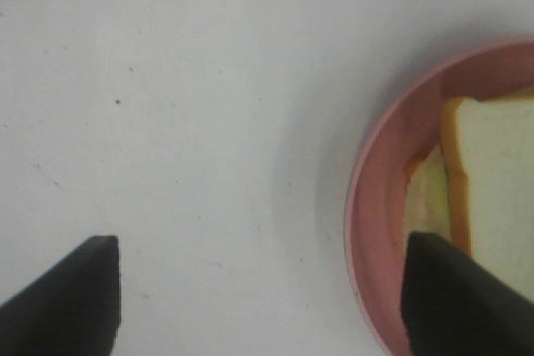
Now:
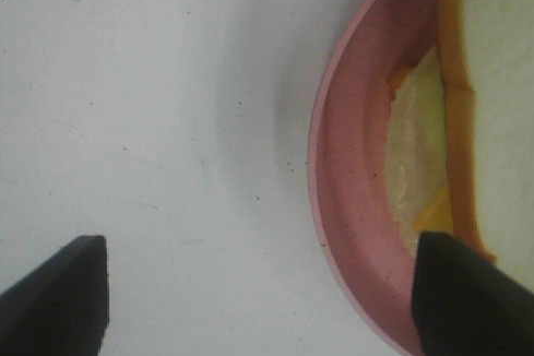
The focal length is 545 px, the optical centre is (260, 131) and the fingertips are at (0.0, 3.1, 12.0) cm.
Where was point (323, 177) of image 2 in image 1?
[355, 242]
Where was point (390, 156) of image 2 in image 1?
[407, 226]
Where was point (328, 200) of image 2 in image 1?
[359, 260]
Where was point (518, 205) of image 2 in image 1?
[505, 262]
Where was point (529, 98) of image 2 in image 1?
[508, 183]
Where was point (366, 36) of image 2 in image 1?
[387, 136]
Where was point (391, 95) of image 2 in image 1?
[407, 180]
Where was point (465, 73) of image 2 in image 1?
[460, 164]
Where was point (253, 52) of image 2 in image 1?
[301, 147]
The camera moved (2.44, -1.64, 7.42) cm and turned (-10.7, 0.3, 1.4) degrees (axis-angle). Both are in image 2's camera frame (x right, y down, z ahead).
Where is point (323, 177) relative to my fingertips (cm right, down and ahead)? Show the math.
Same point in image 1: (355, 242)
Lens distortion: small
With the camera's turn undone = (355, 242) rotated by (10.7, -0.3, -1.4) degrees = (352, 136)
Shift in y = 136 - 177 = -41 px
Pixels from centre = 136 - 131 = 5 px
Depth = (focal length * move down - pixels from centre * move ahead) / shift = (545 * (-1.64) - 5 * 7.42) / (-41) = (-893.8 - 37.1) / (-41) = -930.9 / (-41) = 22.7 cm
Right of the camera = (x - centre x) * depth / focal length = (323 - 260) * 22.7 / 545 = 2.6 cm
Down from the camera = (y - centre y) * depth / focal length = (177 - 131) * 22.7 / 545 = 1.9 cm
Offset = (right, down, depth) - fingertips = (2.6, 1.9, 22.7) - (0.0, 3.1, 12.0) = (2.6, -1.2, 10.7) cm
Would the fingertips close on that exact spot? no
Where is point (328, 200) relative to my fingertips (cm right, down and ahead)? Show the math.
Same point in image 1: (359, 260)
Lens distortion: small
With the camera's turn undone = (359, 260) rotated by (10.7, -0.3, -1.4) degrees = (355, 154)
Shift in y = 154 - 200 = -46 px
Pixels from centre = 154 - 131 = 23 px
Depth = (focal length * move down - pixels from centre * move ahead) / shift = (545 * (-1.64) - 23 * 7.42) / (-46) = (-893.8 - 170.66) / (-46) = -1064.46 / (-46) = 23.1 cm
Right of the camera = (x - centre x) * depth / focal length = (328 - 260) * 23.1 / 545 = 2.9 cm
Down from the camera = (y - centre y) * depth / focal length = (200 - 131) * 23.1 / 545 = 2.9 cm
Offset = (right, down, depth) - fingertips = (2.9, 2.9, 23.1) - (0.0, 3.1, 12.0) = (2.9, -0.2, 11.1) cm
Would the fingertips close on that exact spot? no
